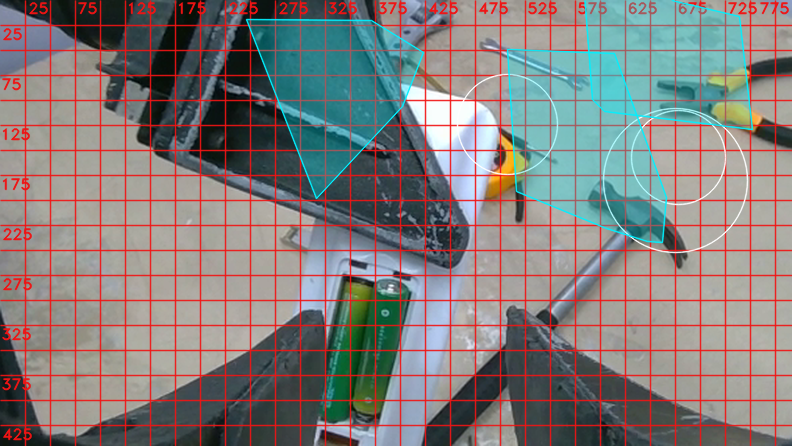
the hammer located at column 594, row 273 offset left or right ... Right by 11.9 centimeters.
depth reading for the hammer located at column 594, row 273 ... 39.4 centimeters.
